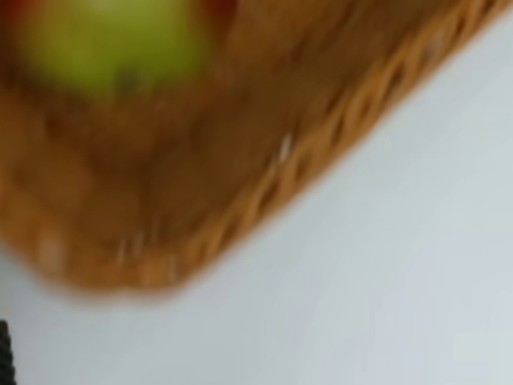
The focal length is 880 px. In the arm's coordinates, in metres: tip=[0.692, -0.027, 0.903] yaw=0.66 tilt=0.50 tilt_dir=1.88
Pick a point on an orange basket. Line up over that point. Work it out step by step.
Orange basket: pixel (119, 195)
Going straight down, the gripper lands at: (214, 271)
Gap right in the image: about -0.023 m
Gap up in the image: about 0.019 m
Image right, in the arm's axes = (cos(yaw), sin(yaw)) = (cos(0.66), sin(0.66)) = (0.790, 0.613)
Image up, in the arm's axes = (-sin(yaw), cos(yaw)) = (-0.613, 0.790)
Move = gap right * image right + gap up * image up = -0.023 * (0.790, 0.613) + 0.019 * (-0.613, 0.790) = (-0.030, 0.001) m
New position = tip + move = (0.692, -0.027) + (-0.030, 0.001) = (0.662, -0.026) m
Length of the move = sqrt((-0.030)^2 + 0.001^2) = 0.030 m
Lined up before moving (within 0.02 m)? 0.030 >= 0.02, so no
